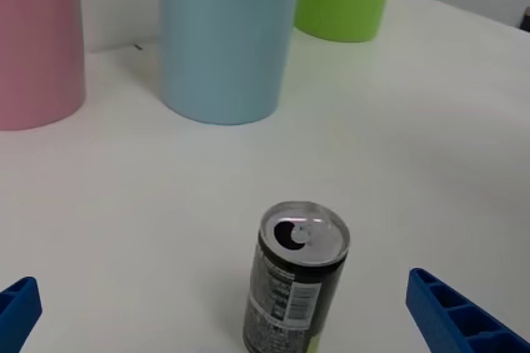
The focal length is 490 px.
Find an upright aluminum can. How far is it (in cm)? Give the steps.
Position in the image: (293, 284)
Opposite edges: (250, 277), (334, 294)
Size in pixels = sqrt((334 - 250)^2 + (294 - 277)^2) = 86 px
True size: about 5.1 cm
Depth = focal length * true size / size in pixels = 490 * 5.1 / 86 = 29.1 cm
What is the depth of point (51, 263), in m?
0.382
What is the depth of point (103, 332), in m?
0.334
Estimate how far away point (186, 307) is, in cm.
35.5
